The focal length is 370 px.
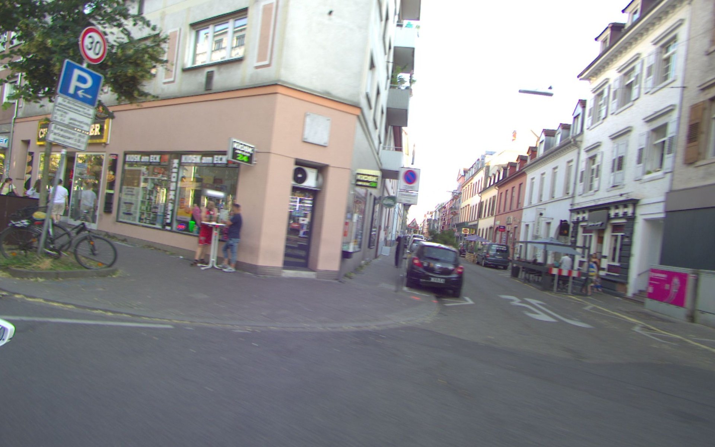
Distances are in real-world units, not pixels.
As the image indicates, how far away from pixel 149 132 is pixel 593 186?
74.0 ft

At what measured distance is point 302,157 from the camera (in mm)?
9274

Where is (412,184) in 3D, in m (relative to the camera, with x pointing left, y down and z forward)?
(-1.41, -1.23, 9.71)

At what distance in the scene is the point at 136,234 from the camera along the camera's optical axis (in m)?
11.8

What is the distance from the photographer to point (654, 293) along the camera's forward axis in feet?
43.7

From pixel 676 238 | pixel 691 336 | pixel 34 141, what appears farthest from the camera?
pixel 34 141

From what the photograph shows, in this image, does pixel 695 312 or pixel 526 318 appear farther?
pixel 695 312

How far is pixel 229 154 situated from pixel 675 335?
39.8ft

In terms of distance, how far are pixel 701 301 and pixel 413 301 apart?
9326 mm

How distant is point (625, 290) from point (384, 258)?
11.8 m

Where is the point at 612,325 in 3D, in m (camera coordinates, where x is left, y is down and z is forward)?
(-6.60, 2.32, 9.58)

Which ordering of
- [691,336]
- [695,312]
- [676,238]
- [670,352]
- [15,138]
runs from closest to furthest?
[670,352]
[691,336]
[695,312]
[676,238]
[15,138]

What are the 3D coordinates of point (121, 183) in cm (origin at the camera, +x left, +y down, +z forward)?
(805, -163, 1242)

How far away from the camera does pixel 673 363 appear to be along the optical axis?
649cm

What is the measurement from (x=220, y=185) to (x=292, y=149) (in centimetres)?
791

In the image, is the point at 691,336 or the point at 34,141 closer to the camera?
the point at 691,336

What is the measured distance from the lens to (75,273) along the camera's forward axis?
21.4ft

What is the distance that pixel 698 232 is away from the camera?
12.3 meters

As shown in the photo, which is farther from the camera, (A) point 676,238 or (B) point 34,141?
(B) point 34,141

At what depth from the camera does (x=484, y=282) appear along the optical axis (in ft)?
53.6

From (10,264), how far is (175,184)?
505 centimetres

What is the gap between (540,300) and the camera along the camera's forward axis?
12.8 meters

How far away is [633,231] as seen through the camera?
16.2 metres
